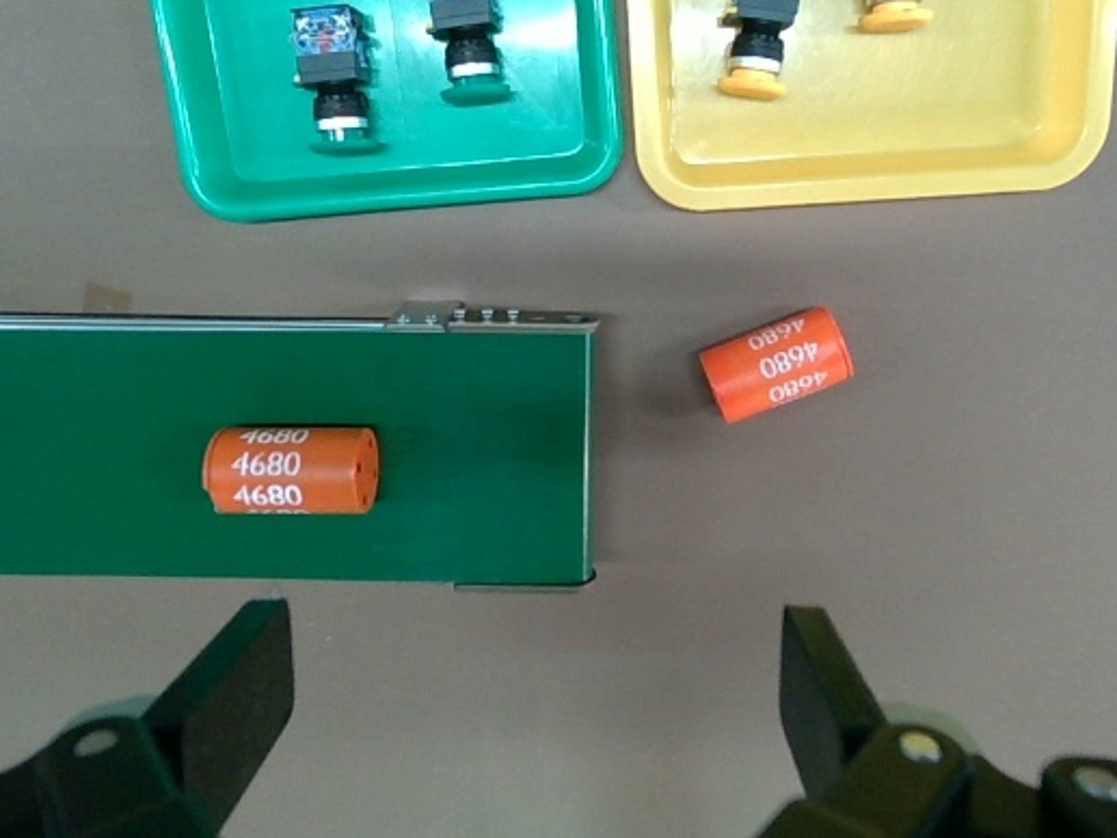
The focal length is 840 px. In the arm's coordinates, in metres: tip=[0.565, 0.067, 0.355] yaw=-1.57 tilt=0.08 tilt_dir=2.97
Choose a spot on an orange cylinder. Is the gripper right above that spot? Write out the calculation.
Orange cylinder: at (260, 469)
Where the gripper would land: (582, 326)
Error right in the image ~ -0.171 m
Error up in the image ~ -0.072 m
Image right, in the arm's axes = (cos(yaw), sin(yaw)) = (cos(-1.57), sin(-1.57)) = (0.001, -1.000)
Image up, in the arm's axes = (-sin(yaw), cos(yaw)) = (1.000, 0.001)
Move = error right * image right + error up * image up = -0.171 * (0.001, -1.000) + (-0.072) * (1.000, 0.001) = (-0.072, 0.171) m
Goal = tip + move = (0.565, 0.067) + (-0.072, 0.171) = (0.493, 0.238) m
Distance to move = sqrt((-0.072)**2 + 0.171**2) = 0.186 m
Lined up (within 0.02 m)? 0.186 >= 0.02, so no
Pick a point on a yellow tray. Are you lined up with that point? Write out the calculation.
Yellow tray: at (986, 102)
Where the gripper would land: (582, 326)
Error right in the image ~ 0.236 m
Error up in the image ~ 0.120 m
Image right, in the arm's axes = (cos(yaw), sin(yaw)) = (cos(-1.57), sin(-1.57)) = (0.001, -1.000)
Image up, in the arm's axes = (-sin(yaw), cos(yaw)) = (1.000, 0.001)
Move = error right * image right + error up * image up = 0.236 * (0.001, -1.000) + 0.120 * (1.000, 0.001) = (0.120, -0.236) m
Goal = tip + move = (0.565, 0.067) + (0.120, -0.236) = (0.685, -0.169) m
Distance to move = sqrt(0.120**2 + (-0.236)**2) = 0.265 m
Lined up (within 0.02 m)? 0.265 >= 0.02, so no
